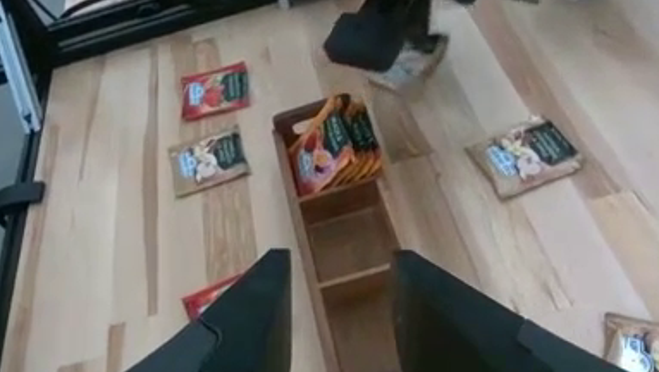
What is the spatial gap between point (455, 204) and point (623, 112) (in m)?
0.169

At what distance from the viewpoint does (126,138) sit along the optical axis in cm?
58.3

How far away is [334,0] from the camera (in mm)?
661

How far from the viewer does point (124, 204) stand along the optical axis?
530 millimetres

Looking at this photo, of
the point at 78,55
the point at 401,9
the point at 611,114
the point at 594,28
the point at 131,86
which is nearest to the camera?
the point at 401,9

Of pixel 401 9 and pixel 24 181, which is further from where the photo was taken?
pixel 24 181

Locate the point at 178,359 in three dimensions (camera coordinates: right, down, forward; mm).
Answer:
(-17, 20, 63)

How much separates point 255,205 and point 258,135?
0.280 feet

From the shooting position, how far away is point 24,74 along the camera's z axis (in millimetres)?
617

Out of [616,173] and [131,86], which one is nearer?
[616,173]

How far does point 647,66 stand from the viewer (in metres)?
0.517

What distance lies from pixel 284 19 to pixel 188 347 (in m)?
0.630

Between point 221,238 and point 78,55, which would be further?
point 78,55

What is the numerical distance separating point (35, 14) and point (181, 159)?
285 millimetres

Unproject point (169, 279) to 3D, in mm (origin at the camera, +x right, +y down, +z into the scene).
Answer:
(-138, 80, 472)

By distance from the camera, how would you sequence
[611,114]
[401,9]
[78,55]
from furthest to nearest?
[78,55], [611,114], [401,9]

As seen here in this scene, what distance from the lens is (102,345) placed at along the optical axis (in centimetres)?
44.6

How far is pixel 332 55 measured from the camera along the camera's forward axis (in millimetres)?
469

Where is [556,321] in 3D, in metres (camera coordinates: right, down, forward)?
(0.156, 0.093, 0.401)

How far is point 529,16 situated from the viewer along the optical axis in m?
0.583

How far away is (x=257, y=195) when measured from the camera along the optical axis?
0.510m

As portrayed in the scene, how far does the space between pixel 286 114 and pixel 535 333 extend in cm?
41.9

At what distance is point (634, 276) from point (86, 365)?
418 mm
